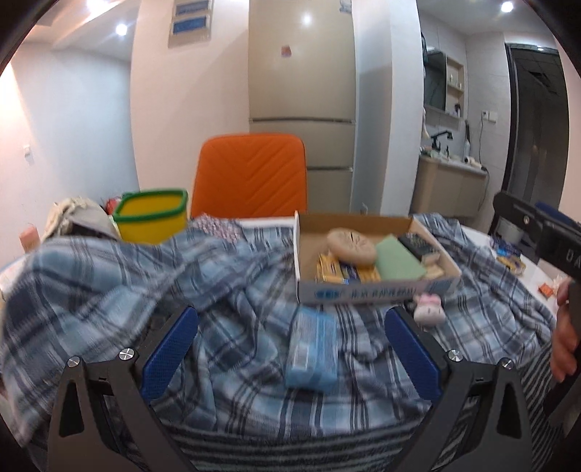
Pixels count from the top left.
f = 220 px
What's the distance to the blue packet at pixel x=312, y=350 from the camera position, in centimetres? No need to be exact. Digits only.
18
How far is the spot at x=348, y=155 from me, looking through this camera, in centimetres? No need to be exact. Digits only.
104
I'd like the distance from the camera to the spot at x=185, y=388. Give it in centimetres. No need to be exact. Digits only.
15
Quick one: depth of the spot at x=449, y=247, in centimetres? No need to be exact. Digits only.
35
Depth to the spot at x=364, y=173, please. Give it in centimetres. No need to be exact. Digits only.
145
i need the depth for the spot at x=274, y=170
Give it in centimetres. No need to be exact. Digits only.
63
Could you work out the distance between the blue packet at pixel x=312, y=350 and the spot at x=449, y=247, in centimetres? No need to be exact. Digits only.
35
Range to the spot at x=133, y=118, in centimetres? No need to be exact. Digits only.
115
